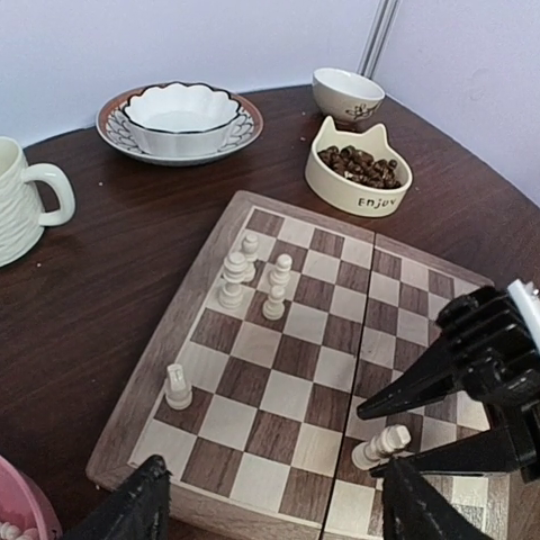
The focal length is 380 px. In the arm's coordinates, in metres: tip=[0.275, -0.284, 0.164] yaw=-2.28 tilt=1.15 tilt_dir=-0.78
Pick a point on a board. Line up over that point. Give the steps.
Board: pixel (257, 455)
Spot straight below the gripper: (237, 518)
Offset right in the picture ≈ 0.010 m
Offset up in the picture ≈ 0.040 m
Picture right, in the arm's axes = (cos(yaw), sin(yaw)) = (cos(-2.28), sin(-2.28)) = (-0.651, -0.759)
Picture up, in the arm's axes = (-sin(yaw), cos(yaw)) = (0.759, -0.651)
Move = offset right × picture right + offset up × picture up = 0.010 × (-0.651, -0.759) + 0.040 × (0.759, -0.651) = (0.024, -0.034) m
Goal = tip + move = (0.275, -0.284) + (0.024, -0.034) = (0.299, -0.318) m
Length of the move = √(0.024² + (-0.034)²) = 0.042 m
Lined up to begin with (within 0.02 m)? 0.042 ≥ 0.02, so no
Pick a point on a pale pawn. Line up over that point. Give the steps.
Pale pawn: pixel (392, 441)
Spot straight below the gripper: (237, 518)
Offset right in the picture ≈ 0.077 m
Offset up in the picture ≈ 0.036 m
Picture right, in the arm's axes = (cos(yaw), sin(yaw)) = (cos(-2.28), sin(-2.28)) = (-0.651, -0.759)
Picture up, in the arm's axes = (-sin(yaw), cos(yaw)) = (0.759, -0.651)
Move = offset right × picture right + offset up × picture up = 0.077 × (-0.651, -0.759) + 0.036 × (0.759, -0.651) = (-0.023, -0.082) m
Goal = tip + move = (0.275, -0.284) + (-0.023, -0.082) = (0.252, -0.366) m
Length of the move = √((-0.023)² + (-0.082)²) = 0.085 m
Lined up to begin with (within 0.02 m)? 0.085 ≥ 0.02, so no
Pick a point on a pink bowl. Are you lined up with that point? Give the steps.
Pink bowl: pixel (21, 509)
Spot straight below the gripper: (237, 518)
Offset right in the picture ≈ -0.133 m
Offset up in the picture ≈ -0.018 m, after correcting for the viewing angle (in raw pixels, the point is above the landing spot)
Picture right, in the arm's axes = (cos(yaw), sin(yaw)) = (cos(-2.28), sin(-2.28)) = (-0.651, -0.759)
Picture up, in the arm's axes = (-sin(yaw), cos(yaw)) = (0.759, -0.651)
Move = offset right × picture right + offset up × picture up = -0.133 × (-0.651, -0.759) + (-0.018) × (0.759, -0.651) = (0.073, 0.113) m
Goal = tip + move = (0.275, -0.284) + (0.073, 0.113) = (0.348, -0.171) m
Length of the move = √(0.073² + 0.113²) = 0.135 m
Lined up (within 0.02 m)? 0.135 ≥ 0.02, so no
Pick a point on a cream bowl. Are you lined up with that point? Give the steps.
Cream bowl: pixel (351, 197)
Spot straight below the gripper: (237, 518)
Offset right in the picture ≈ 0.103 m
Offset up in the picture ≈ 0.313 m
Picture right, in the arm's axes = (cos(yaw), sin(yaw)) = (cos(-2.28), sin(-2.28)) = (-0.651, -0.759)
Picture up, in the arm's axes = (-sin(yaw), cos(yaw)) = (0.759, -0.651)
Move = offset right × picture right + offset up × picture up = 0.103 × (-0.651, -0.759) + 0.313 × (0.759, -0.651) = (0.171, -0.282) m
Goal = tip + move = (0.275, -0.284) + (0.171, -0.282) = (0.446, -0.566) m
Length of the move = √(0.171² + (-0.282)²) = 0.330 m
Lined up (within 0.02 m)? 0.330 ≥ 0.02, so no
